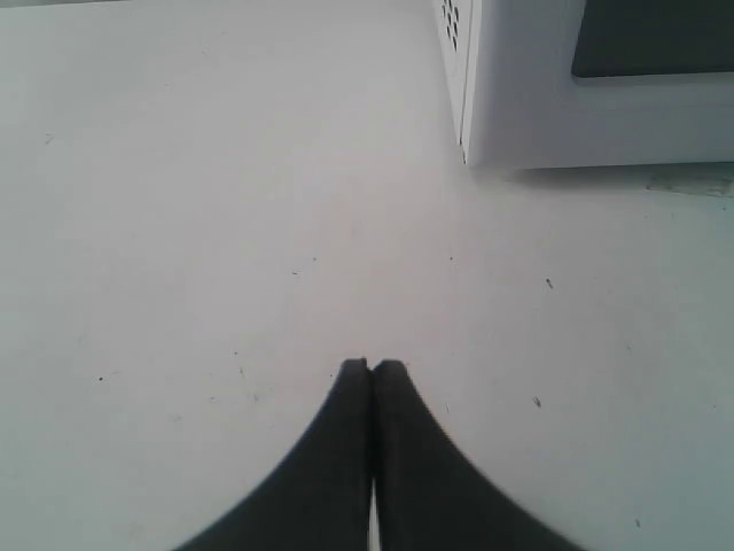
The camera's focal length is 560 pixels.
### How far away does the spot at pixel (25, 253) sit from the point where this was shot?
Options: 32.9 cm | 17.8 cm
32.9 cm

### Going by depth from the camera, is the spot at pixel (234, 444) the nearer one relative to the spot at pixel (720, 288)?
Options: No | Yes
Yes

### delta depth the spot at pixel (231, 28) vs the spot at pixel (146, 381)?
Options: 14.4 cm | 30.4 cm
30.4 cm

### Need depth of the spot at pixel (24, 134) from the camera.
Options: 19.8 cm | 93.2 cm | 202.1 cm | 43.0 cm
43.0 cm

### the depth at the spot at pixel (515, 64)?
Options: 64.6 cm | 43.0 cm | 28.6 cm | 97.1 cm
28.6 cm

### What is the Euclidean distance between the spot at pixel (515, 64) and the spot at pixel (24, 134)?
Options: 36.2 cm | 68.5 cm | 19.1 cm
36.2 cm

